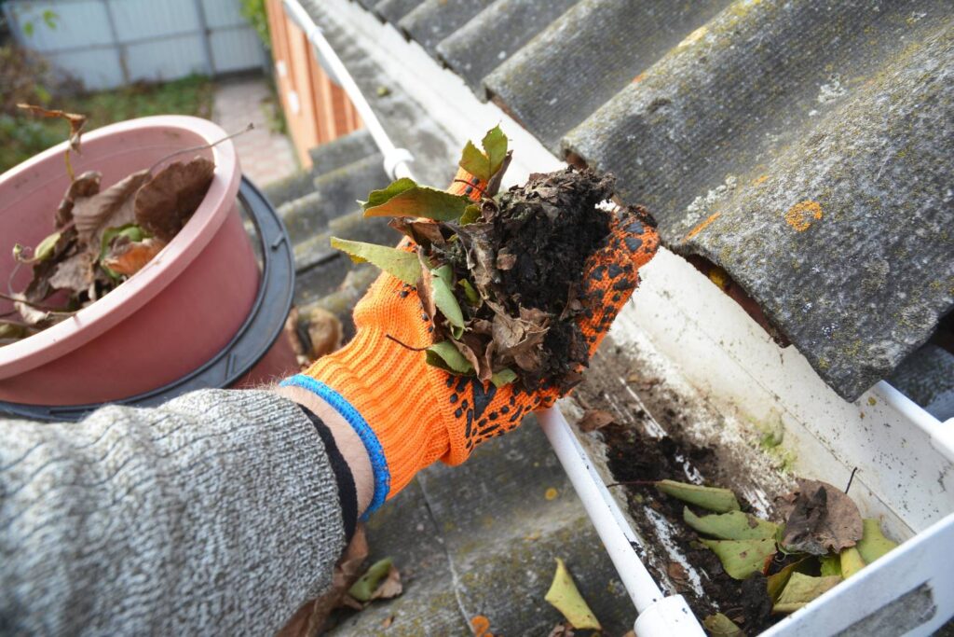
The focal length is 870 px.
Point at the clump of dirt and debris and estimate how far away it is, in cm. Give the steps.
Position in the image: (501, 266)
Edge pixels: (409, 180), (584, 366)
Size in pixels = √((584 − 409)² + (366 − 180)²) = 255 px
Actual size ≈ 13.5 cm
Distance from the camera = focal length × actual size / size in pixels = 870 × 13.5 / 255 = 46.1 cm
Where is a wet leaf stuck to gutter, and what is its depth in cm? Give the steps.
Position in the image: (730, 525)
Edge pixels: (683, 519), (777, 531)
Size in pixels = √((777 − 683)² + (531 − 519)²) = 95 px
Actual size ≈ 5.1 cm
Distance from the camera = focal length × actual size / size in pixels = 870 × 5.1 / 95 = 46.7 cm
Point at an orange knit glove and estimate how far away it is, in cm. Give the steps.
Position in the image: (432, 394)
Edge pixels: (352, 423), (659, 240)
Size in pixels = √((659 − 352)² + (423 − 240)²) = 357 px
Actual size ≈ 19.7 cm
Distance from the camera = focal length × actual size / size in pixels = 870 × 19.7 / 357 = 48.0 cm
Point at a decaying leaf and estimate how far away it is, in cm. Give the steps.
Position in the image: (414, 201)
Edge pixels: (361, 201), (469, 204)
Size in pixels = √((469 − 361)² + (204 − 201)²) = 108 px
Actual size ≈ 5.8 cm
Distance from the camera = focal length × actual size / size in pixels = 870 × 5.8 / 108 = 46.7 cm
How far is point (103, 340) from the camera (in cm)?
56.1
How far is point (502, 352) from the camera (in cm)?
45.0
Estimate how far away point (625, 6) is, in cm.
62.1
